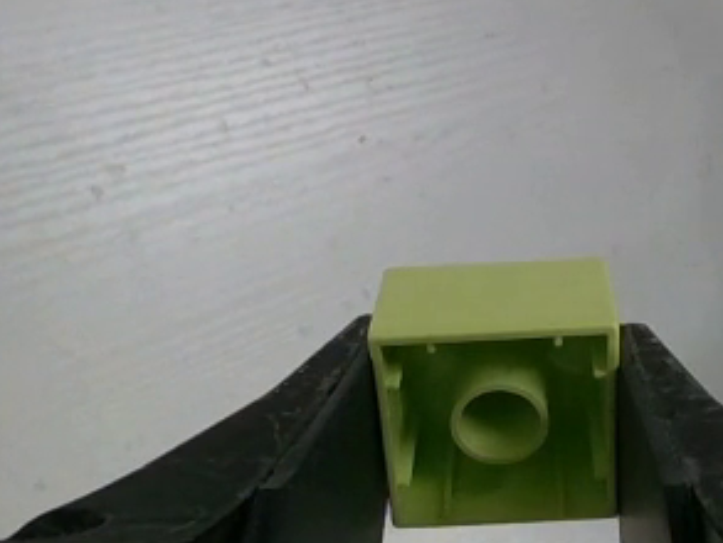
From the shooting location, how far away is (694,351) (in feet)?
1.191

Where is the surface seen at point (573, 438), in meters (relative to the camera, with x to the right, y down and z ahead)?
(0.030, 0.023, 0.133)

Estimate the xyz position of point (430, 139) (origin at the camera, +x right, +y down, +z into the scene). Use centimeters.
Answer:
(2.4, -4.5, 33.1)

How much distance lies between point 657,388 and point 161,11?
0.236 m

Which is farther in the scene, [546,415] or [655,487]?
[546,415]

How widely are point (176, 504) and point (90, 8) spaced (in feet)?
0.788

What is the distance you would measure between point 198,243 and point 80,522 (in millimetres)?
222

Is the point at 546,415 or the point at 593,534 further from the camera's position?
the point at 593,534

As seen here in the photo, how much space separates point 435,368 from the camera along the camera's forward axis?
0.433ft

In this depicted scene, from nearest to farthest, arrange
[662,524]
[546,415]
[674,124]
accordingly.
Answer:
1. [662,524]
2. [546,415]
3. [674,124]

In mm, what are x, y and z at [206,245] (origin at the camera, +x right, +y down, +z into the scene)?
(-45, -8, 300)

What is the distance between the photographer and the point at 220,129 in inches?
12.03

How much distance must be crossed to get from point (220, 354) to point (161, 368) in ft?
0.056

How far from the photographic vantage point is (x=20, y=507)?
27.6cm

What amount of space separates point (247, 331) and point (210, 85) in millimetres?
76

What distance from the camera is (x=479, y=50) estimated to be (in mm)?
342

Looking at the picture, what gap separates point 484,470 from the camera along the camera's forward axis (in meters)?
0.136

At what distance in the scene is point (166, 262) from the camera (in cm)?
29.6

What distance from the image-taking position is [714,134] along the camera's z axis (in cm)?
37.9

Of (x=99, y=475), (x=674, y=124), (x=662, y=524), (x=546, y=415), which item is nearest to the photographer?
(x=662, y=524)

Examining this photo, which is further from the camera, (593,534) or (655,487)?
(593,534)

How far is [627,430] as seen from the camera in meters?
0.109

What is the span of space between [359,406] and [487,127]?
0.774 ft
